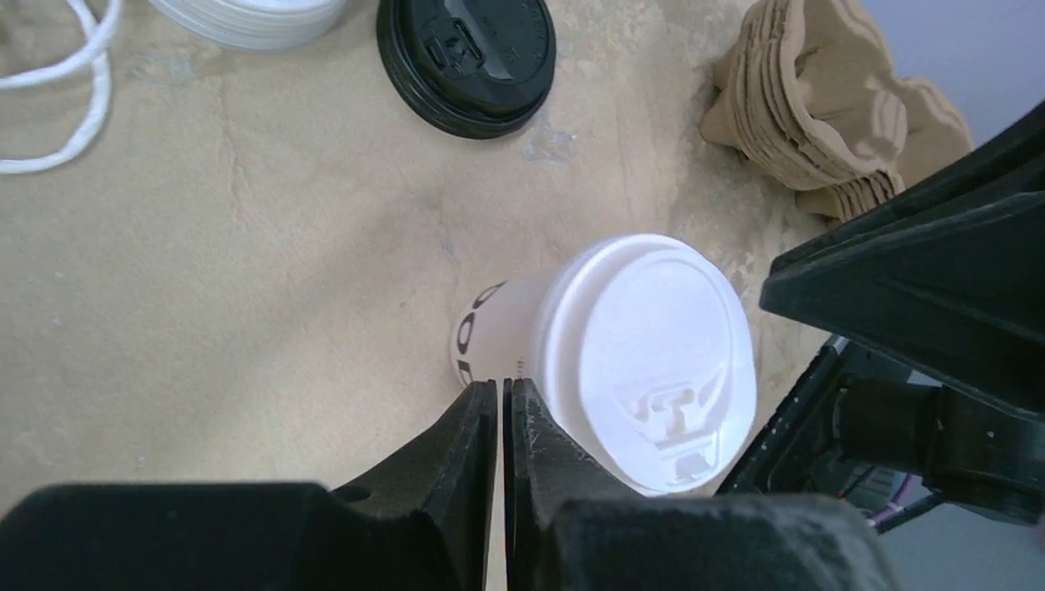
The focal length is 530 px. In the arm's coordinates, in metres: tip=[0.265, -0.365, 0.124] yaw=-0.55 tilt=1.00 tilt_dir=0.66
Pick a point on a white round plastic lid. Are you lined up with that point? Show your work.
White round plastic lid: pixel (666, 376)
Going straight down, the gripper lands at: (395, 370)
Offset right in the picture ≈ 0.056 m
Offset up in the picture ≈ 0.003 m
Picture right, in the arm's axes = (cos(yaw), sin(yaw)) = (cos(-0.55), sin(-0.55)) = (0.853, -0.523)
Picture up, in the arm's axes = (-sin(yaw), cos(yaw)) = (0.523, 0.853)
Move = offset right * picture right + offset up * picture up = 0.056 * (0.853, -0.523) + 0.003 * (0.523, 0.853) = (0.049, -0.027) m
Target = tip + move = (0.265, -0.365) + (0.049, -0.027) = (0.314, -0.392) m
Distance to move = sqrt(0.049^2 + (-0.027)^2) = 0.056 m
Lined up (within 0.02 m)? 0.056 >= 0.02, so no
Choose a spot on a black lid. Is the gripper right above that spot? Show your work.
Black lid: pixel (466, 48)
Going straight down, the gripper lands at: (395, 370)
Offset right in the picture ≈ 0.021 m
Offset up in the picture ≈ 0.149 m
Picture right, in the arm's axes = (cos(yaw), sin(yaw)) = (cos(-0.55), sin(-0.55)) = (0.853, -0.523)
Picture up, in the arm's axes = (-sin(yaw), cos(yaw)) = (0.523, 0.853)
Move = offset right * picture right + offset up * picture up = 0.021 * (0.853, -0.523) + 0.149 * (0.523, 0.853) = (0.096, 0.116) m
Target = tip + move = (0.265, -0.365) + (0.096, 0.116) = (0.361, -0.249) m
Distance to move = sqrt(0.096^2 + 0.116^2) = 0.151 m
Lined up (within 0.02 m)? 0.151 >= 0.02, so no
